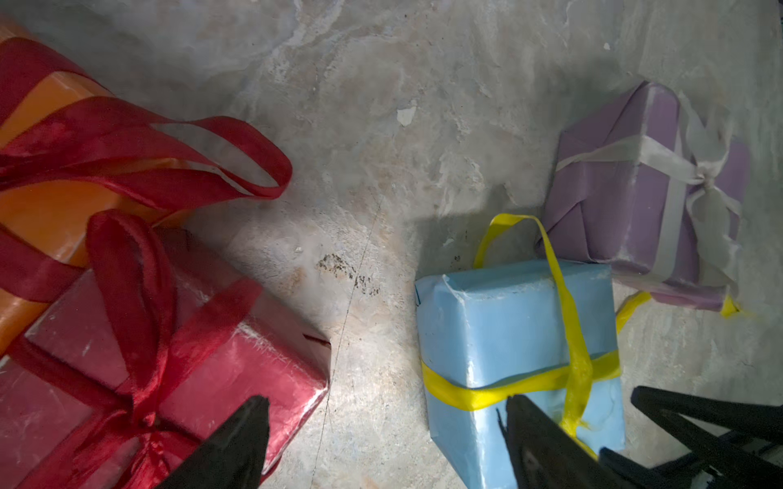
- Would turning the camera left reduce the error in centring the orange box at 140,148?
= yes
- If this photo were flipped top to bottom, which half would the silvery white bow at 706,178 appear in, right or left?
= right
- Swiping the silvery white bow at 706,178 toward the gripper: left or right, from the camera's view?
= left
